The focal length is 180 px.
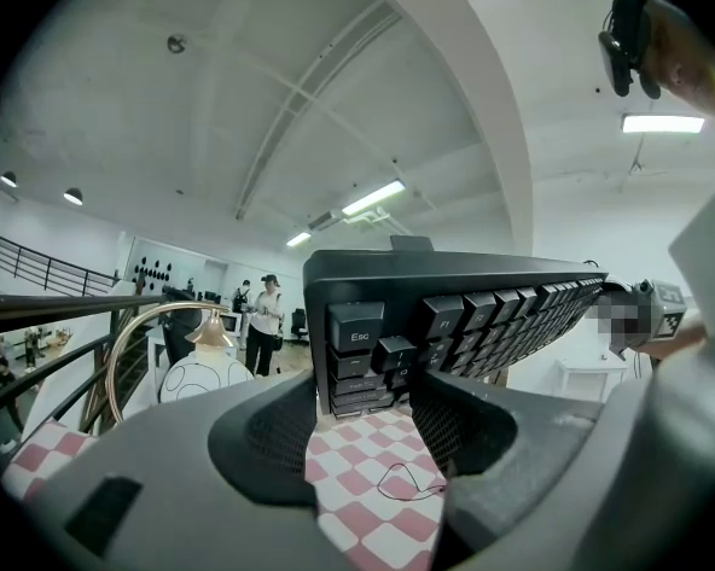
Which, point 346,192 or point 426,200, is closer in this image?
point 426,200

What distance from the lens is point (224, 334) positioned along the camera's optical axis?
0.20m

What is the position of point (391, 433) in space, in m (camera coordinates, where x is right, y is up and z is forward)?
(0.119, -0.547, 0.561)

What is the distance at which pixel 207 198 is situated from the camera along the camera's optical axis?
3978 mm

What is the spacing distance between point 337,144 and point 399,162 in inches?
37.35

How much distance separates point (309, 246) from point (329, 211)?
10.129 feet

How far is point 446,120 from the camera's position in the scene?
152.2 centimetres

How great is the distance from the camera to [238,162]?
2.69 m

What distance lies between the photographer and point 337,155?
8.049ft

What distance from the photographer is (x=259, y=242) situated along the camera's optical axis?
17.448ft

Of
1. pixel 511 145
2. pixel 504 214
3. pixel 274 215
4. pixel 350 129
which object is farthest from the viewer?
pixel 274 215

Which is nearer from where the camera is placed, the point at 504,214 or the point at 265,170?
the point at 504,214

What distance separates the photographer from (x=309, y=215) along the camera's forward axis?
14.368ft

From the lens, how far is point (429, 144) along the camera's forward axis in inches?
75.58

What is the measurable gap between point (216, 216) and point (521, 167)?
21.174ft

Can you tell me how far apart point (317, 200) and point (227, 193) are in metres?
2.39

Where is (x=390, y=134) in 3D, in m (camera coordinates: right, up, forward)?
(0.411, 1.963, 1.926)

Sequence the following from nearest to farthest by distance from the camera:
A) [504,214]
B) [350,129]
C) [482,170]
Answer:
[350,129] < [482,170] < [504,214]

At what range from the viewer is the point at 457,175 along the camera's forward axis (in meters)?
2.29

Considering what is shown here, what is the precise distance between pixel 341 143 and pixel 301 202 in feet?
6.39

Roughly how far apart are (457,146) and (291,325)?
6.28 meters

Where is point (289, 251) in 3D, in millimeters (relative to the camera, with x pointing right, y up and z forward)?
(-2302, 1126, 5919)

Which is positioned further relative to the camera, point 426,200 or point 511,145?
point 426,200
